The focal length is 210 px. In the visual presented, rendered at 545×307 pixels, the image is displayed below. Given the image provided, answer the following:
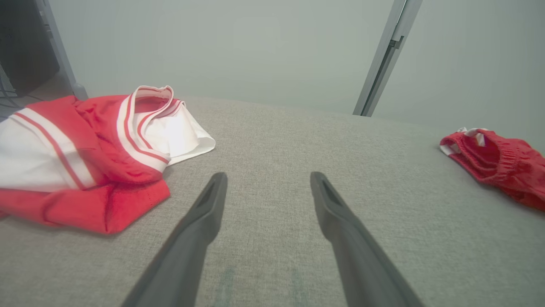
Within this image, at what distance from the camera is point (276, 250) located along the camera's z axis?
0.159m

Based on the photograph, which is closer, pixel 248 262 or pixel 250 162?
pixel 248 262

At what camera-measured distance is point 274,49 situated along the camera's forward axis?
60.2 centimetres

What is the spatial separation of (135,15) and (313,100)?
0.561 metres

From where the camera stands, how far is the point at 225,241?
0.160 metres

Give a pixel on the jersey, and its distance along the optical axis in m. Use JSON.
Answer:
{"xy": [84, 144], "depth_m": 0.160}

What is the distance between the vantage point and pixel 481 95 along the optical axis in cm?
64.9

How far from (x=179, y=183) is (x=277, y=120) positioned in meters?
0.185

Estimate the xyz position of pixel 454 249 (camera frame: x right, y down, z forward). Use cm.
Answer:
(15.8, 8.6, 17.5)

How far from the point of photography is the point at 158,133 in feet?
0.797

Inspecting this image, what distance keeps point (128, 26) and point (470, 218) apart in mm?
816

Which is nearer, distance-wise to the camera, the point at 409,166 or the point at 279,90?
the point at 409,166

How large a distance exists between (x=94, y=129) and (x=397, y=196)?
0.990 ft

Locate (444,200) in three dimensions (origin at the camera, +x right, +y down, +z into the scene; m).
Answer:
(0.186, 0.054, 0.222)

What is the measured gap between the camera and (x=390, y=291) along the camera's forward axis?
2.02 inches

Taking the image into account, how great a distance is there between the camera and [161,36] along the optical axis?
588mm

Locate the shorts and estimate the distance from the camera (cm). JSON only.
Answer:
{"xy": [502, 165], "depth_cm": 22.0}

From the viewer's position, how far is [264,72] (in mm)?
640
